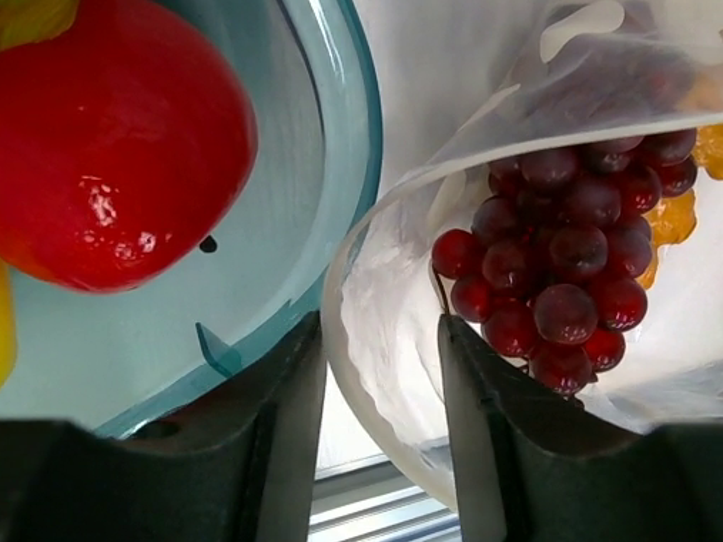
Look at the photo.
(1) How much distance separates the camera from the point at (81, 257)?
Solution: 14.2 centimetres, roughly.
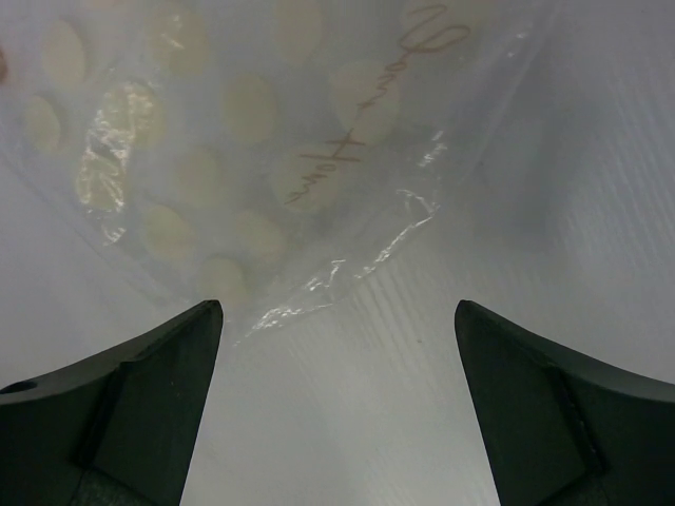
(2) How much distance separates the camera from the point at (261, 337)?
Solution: 22.1 centimetres, roughly.
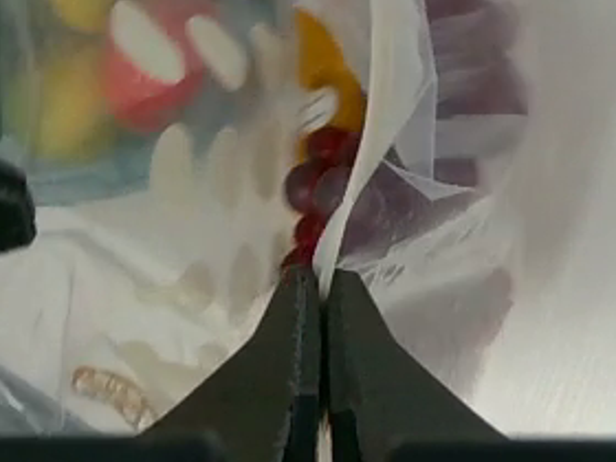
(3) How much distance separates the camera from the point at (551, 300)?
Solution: 41.1 centimetres, roughly.
